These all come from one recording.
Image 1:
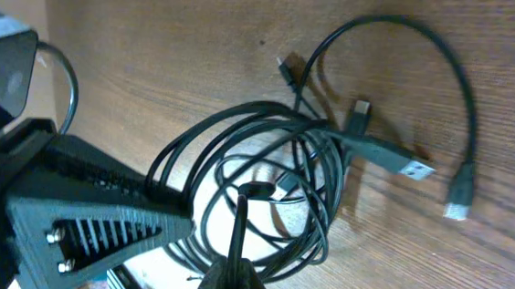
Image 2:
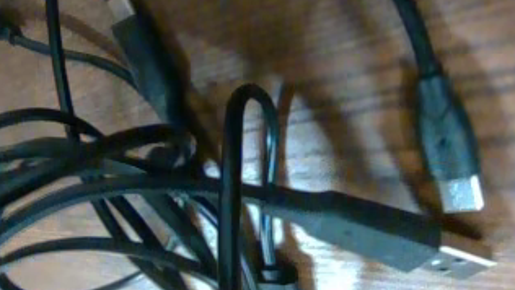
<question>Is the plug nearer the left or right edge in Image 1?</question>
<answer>right</answer>
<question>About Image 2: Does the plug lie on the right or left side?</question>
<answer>right</answer>
